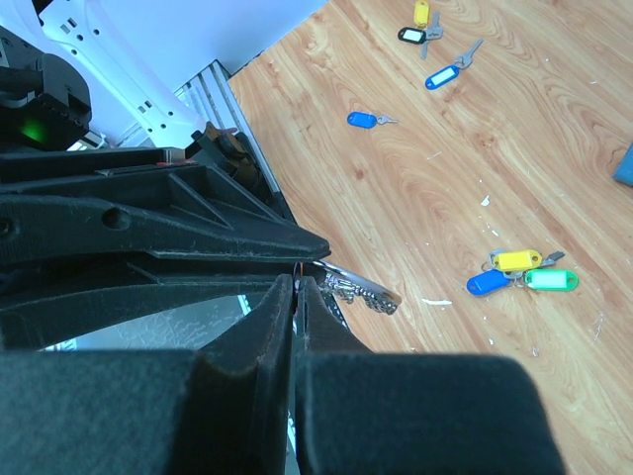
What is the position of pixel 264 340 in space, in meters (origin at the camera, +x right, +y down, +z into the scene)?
(-0.011, 0.023, 0.084)

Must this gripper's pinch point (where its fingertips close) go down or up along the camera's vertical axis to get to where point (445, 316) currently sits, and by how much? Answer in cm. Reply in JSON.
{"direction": "down", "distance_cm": 7.6}

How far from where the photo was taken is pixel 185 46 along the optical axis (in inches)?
28.63

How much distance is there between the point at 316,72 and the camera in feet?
2.144

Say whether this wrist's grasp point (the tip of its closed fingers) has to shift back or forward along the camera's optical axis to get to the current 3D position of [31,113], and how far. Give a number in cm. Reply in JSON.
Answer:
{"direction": "forward", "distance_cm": 7.1}

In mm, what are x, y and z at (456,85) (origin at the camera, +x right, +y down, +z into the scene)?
(200, -209, 536)

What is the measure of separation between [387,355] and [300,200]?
55.6cm

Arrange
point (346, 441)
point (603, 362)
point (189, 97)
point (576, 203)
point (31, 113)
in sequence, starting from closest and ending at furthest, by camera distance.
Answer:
point (346, 441) < point (31, 113) < point (603, 362) < point (576, 203) < point (189, 97)

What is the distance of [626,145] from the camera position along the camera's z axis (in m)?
0.426

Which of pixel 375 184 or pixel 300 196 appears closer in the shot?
pixel 375 184

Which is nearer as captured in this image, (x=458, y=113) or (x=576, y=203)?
(x=576, y=203)

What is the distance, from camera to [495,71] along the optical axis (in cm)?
51.9

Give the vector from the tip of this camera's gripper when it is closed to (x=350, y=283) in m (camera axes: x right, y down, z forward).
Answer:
(0.022, 0.001, 0.015)

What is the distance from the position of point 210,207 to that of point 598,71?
525 mm

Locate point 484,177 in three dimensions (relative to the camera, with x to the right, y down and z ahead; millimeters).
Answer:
(214, -72, 481)

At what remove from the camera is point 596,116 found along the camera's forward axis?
44.8 cm

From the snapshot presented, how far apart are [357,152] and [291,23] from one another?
39.2cm

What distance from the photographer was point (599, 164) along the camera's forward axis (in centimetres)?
43.1

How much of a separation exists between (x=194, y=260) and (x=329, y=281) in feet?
0.184

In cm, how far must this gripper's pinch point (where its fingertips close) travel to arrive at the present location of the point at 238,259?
2.5

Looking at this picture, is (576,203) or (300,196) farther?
(300,196)

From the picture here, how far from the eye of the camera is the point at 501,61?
518 mm

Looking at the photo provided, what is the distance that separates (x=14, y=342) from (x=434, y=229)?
17.30 inches

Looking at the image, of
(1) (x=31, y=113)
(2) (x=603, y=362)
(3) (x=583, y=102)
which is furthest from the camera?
(3) (x=583, y=102)

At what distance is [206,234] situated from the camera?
0.146 m

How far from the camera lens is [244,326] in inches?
3.67

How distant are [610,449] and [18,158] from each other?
1.630ft
